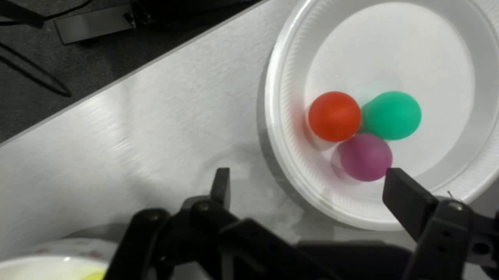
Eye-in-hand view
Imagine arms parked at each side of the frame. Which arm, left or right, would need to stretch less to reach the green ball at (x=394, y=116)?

right

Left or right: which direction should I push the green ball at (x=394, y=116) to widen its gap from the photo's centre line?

right

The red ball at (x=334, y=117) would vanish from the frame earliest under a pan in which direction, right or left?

left

